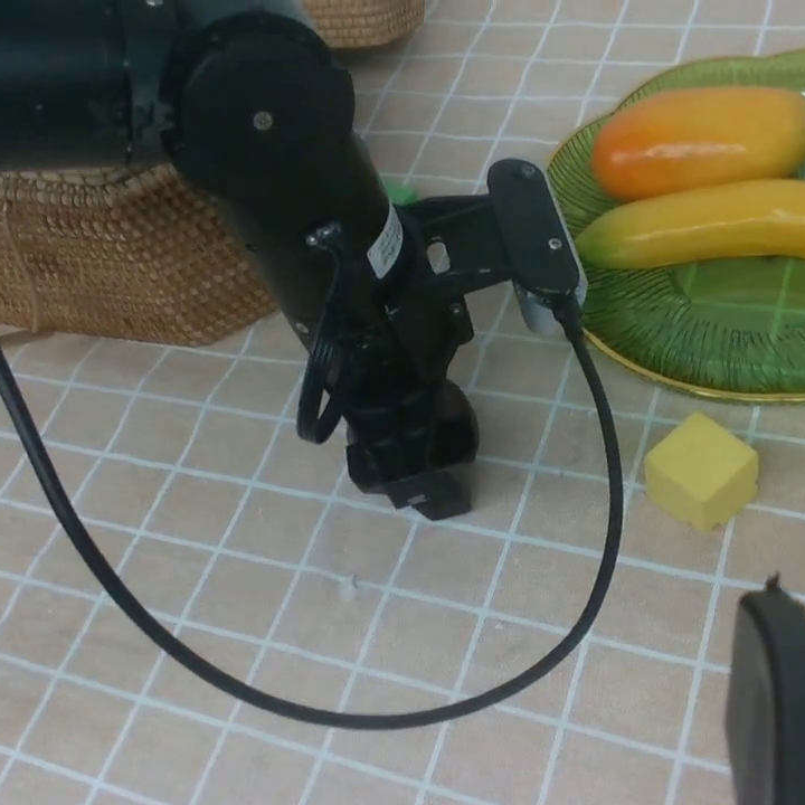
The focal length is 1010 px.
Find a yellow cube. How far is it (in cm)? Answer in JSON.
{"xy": [699, 467], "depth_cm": 44.0}
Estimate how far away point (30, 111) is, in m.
0.29
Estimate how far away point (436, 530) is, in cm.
49.1
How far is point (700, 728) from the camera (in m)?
0.41
